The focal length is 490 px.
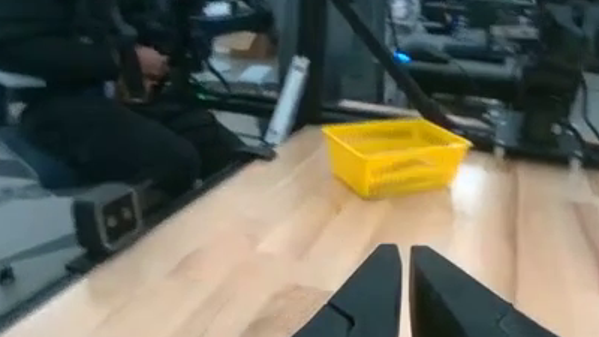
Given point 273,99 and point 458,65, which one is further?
point 458,65

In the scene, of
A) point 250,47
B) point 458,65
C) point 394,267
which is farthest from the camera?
point 250,47

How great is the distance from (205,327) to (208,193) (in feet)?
0.726

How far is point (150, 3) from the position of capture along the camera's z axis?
0.808 m

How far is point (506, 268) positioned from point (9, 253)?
1.997 m

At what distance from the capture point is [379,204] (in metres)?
0.532

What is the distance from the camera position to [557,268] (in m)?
0.413

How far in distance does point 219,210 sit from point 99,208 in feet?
0.425

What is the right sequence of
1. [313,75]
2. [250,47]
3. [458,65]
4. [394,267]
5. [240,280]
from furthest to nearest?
1. [250,47]
2. [458,65]
3. [313,75]
4. [240,280]
5. [394,267]

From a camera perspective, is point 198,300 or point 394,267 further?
point 198,300

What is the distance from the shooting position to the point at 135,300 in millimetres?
378

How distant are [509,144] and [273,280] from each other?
17.30 inches

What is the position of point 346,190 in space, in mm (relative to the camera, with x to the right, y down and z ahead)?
(56, 26, 566)

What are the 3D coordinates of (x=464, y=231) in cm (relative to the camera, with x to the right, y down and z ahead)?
(17.0, 6.4, 47.9)

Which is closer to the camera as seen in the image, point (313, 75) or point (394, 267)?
point (394, 267)

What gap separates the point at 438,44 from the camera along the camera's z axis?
113.3 centimetres

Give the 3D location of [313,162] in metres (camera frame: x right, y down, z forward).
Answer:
(0.021, -0.008, 0.652)

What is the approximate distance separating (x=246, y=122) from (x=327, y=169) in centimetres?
25.7

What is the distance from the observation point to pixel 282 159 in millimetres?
655

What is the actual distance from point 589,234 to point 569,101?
248mm

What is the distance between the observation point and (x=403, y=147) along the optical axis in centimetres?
64.4

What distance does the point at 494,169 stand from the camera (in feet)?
2.081

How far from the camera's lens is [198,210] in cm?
51.7
